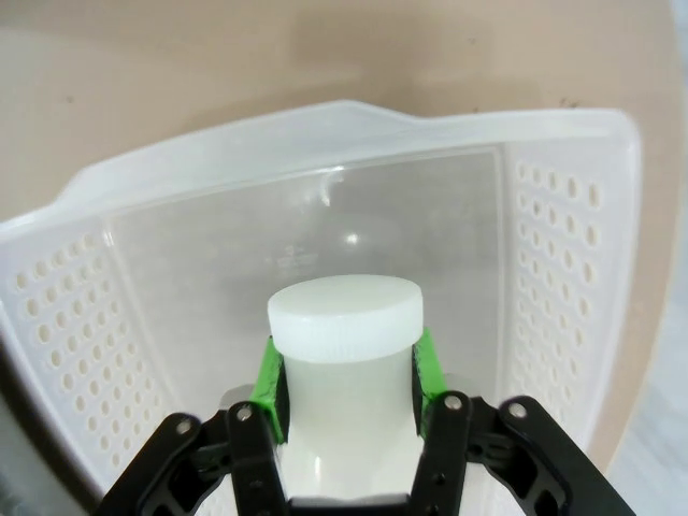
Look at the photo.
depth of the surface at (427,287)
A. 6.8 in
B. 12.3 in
A.
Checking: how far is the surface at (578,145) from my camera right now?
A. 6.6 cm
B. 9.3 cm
B.
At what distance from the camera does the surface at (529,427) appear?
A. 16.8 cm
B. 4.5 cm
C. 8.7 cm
C.
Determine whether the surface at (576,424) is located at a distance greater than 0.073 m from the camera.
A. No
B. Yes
B.
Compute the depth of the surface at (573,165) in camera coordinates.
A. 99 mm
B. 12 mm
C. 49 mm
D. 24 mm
A.
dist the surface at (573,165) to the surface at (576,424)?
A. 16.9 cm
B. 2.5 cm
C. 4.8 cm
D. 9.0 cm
D.
